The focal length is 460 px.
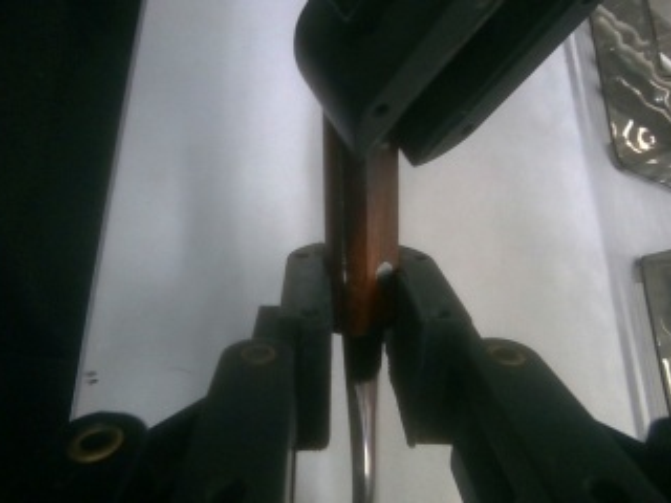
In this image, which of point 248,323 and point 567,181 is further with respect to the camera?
point 567,181

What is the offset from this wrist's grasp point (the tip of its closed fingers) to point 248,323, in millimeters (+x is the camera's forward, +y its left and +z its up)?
(8, 27, -13)

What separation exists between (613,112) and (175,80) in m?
0.24

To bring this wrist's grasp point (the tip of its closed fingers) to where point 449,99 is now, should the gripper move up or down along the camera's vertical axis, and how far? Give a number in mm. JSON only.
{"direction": "up", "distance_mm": 34}

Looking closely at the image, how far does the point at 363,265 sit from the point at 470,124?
0.03 meters

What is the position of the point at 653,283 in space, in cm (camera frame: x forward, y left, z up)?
(22.8, -15.5, -1.6)

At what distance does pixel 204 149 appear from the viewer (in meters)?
0.13

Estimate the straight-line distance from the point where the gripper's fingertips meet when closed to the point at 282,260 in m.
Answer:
0.03

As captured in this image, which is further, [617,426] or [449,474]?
[617,426]

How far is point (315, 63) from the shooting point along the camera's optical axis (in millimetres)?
63

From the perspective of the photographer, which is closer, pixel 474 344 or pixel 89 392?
pixel 474 344

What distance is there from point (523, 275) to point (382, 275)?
0.13 metres

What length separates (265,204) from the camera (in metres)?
0.13

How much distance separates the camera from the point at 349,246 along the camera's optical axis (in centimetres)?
7.7

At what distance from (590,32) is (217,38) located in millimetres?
245

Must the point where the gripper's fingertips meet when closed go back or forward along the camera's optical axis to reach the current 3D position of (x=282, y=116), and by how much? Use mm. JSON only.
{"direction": "forward", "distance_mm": 31}

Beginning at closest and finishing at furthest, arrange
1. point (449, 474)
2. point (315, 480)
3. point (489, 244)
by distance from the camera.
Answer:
point (315, 480) < point (449, 474) < point (489, 244)

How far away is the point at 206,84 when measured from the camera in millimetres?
132

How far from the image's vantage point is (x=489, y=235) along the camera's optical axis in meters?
0.18

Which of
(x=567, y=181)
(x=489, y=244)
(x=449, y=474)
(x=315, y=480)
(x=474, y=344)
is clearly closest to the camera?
(x=474, y=344)

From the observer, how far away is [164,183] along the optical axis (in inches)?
4.66

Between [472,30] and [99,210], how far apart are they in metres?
0.09

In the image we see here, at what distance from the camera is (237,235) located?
12.6 cm

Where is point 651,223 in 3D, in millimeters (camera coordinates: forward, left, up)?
(261, -176, 16)

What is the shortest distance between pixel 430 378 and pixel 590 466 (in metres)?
0.03

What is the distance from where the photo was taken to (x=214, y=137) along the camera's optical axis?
12.9cm

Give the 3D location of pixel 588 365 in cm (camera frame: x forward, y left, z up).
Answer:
(19.7, -10.7, -4.8)
